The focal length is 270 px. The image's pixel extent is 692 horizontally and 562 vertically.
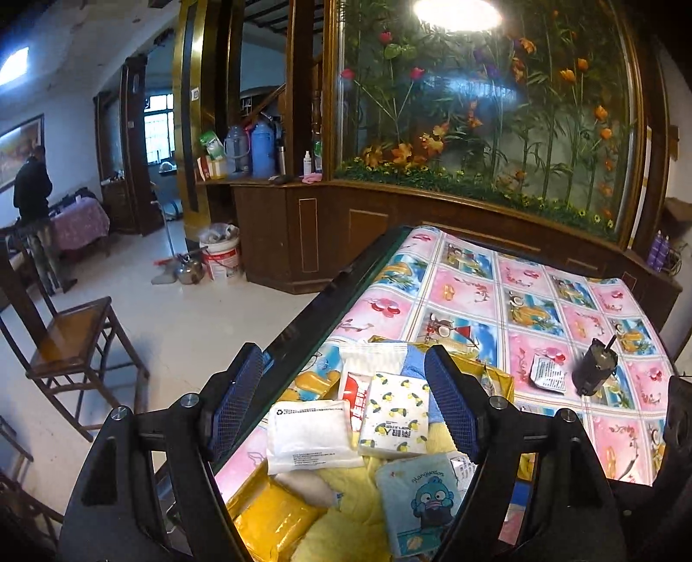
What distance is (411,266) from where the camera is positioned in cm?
52.0

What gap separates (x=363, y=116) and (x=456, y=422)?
151.3 cm

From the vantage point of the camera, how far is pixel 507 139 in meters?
1.008

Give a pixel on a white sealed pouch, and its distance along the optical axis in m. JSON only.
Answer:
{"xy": [309, 434], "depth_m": 0.192}

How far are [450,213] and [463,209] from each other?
2.89 inches

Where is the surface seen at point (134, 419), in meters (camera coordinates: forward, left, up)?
(0.060, 0.069, -0.045)

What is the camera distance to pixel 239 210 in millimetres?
1587

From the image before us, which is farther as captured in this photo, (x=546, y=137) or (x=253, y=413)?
(x=546, y=137)

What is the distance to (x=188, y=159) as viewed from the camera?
5.449 feet

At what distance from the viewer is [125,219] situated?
8.716 feet

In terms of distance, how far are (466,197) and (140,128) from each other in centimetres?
360.1

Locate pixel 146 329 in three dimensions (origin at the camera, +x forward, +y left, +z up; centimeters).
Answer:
(136.4, 126.2, -29.7)

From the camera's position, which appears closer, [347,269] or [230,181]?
[347,269]

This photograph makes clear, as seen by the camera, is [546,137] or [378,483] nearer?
[378,483]

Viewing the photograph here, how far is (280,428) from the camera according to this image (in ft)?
0.644

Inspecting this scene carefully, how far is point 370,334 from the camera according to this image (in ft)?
1.193

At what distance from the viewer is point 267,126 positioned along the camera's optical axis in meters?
1.383

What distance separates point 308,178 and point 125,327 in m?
1.564

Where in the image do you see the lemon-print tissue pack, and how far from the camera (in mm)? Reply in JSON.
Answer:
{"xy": [396, 415], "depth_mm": 191}
